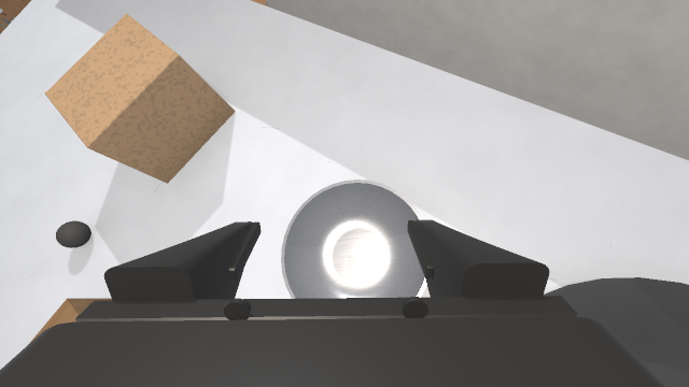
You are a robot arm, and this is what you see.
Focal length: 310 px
- Tell me the along-axis distance from the gripper's tips to the bowl near (352, 244).
- 15.6 centimetres
- how much left or right till im lined up with the bowl near (352, 244)
- right by 1.2 centimetres
- Tell me whether the box near (139, 102) or the ball is closer to the end effector's fingertips.
- the box
- How much reach is still needed along the approach axis to get level with the spot at pixel (241, 112)?
- 29.3 centimetres
